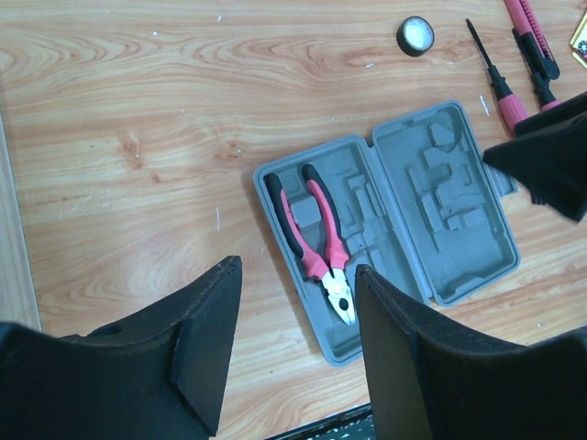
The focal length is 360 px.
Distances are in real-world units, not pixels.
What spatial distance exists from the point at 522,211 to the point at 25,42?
1.790 ft

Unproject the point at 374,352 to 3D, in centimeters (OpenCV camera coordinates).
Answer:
(2.2, 3.8, 10.4)

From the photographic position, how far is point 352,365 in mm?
361

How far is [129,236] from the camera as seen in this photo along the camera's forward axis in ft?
1.038

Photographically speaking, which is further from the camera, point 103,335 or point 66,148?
point 66,148

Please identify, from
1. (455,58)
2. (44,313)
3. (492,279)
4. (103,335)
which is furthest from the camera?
(455,58)

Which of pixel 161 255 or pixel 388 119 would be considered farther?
pixel 388 119

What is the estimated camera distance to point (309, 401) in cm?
34.7

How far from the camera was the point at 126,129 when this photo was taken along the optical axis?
322 mm

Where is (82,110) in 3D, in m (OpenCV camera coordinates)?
(-0.192, -0.100, 0.314)

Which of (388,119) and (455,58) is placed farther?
(455,58)

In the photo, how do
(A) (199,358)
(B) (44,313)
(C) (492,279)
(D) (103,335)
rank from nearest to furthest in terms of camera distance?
(D) (103,335) < (A) (199,358) < (B) (44,313) < (C) (492,279)

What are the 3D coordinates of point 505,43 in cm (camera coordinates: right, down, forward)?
(26.4, -22.9, 45.1)

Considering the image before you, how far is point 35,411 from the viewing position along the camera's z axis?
3.9 centimetres

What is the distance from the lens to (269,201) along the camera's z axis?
1.084 feet

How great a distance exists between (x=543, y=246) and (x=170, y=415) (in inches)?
19.47

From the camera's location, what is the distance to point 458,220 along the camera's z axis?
0.390 m

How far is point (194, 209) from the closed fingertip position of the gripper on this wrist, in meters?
0.210

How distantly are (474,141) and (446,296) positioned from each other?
6.85 inches

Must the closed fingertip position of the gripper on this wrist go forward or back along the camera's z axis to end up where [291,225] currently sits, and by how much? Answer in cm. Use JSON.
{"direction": "forward", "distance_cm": 18.1}

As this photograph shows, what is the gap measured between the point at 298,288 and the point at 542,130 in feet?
0.731

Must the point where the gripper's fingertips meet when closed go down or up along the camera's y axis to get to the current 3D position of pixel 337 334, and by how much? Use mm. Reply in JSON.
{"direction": "down", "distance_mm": 89}

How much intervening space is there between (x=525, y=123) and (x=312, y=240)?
8.00 inches

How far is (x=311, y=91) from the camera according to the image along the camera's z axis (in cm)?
37.4

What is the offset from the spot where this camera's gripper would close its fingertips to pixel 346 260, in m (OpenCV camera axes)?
(0.046, 0.018, 0.199)

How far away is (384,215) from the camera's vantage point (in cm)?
36.4

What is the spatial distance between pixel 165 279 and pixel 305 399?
0.177 m
